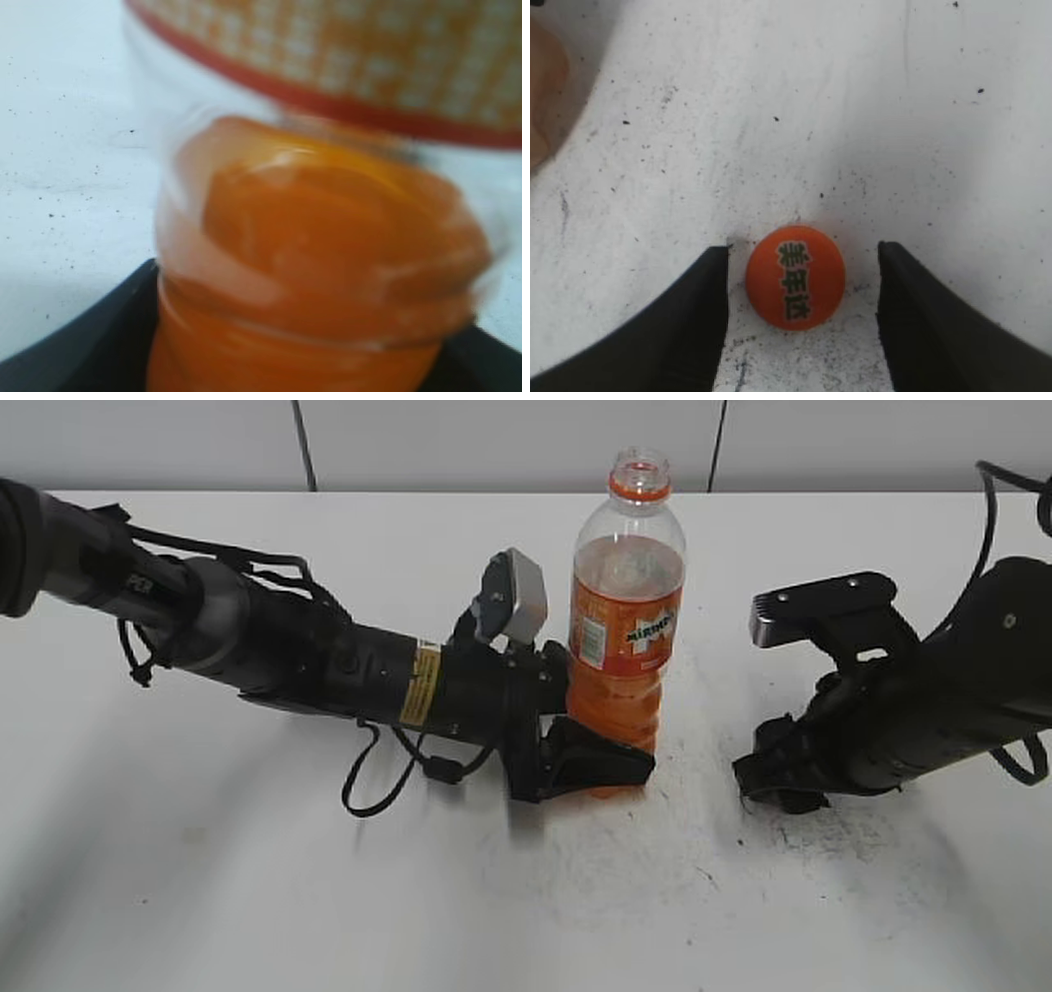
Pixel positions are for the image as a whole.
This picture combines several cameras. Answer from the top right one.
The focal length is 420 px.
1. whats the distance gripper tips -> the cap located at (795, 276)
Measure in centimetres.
0.4
